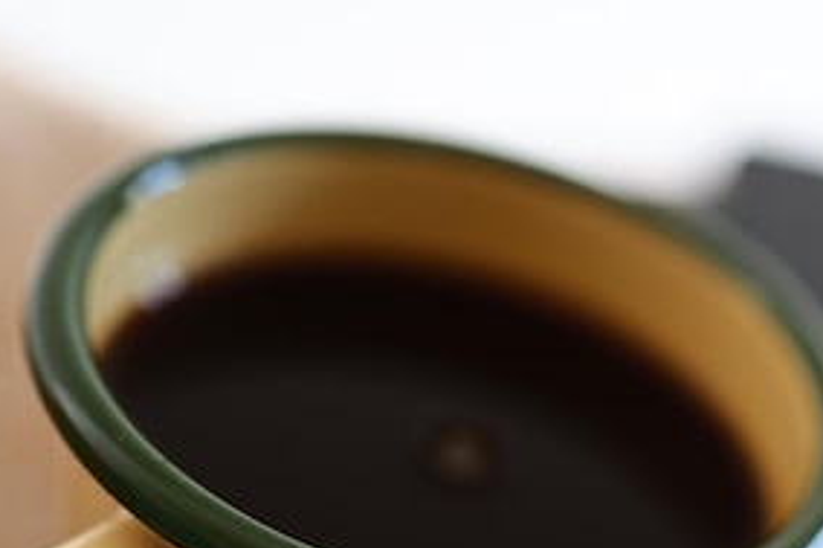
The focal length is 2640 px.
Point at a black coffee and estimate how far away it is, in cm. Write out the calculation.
Pixel: (439, 430)
Edge pixels: (114, 343), (757, 517)
Size in the image = √((757 − 114)² + (517 − 343)²) = 666 px
Actual size ≈ 7.6 cm
Distance from the camera = focal length × actual size / size in the image = 2640 × 7.6 / 666 = 30.1 cm
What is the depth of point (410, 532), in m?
0.282
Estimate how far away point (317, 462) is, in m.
0.289
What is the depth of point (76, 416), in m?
0.252
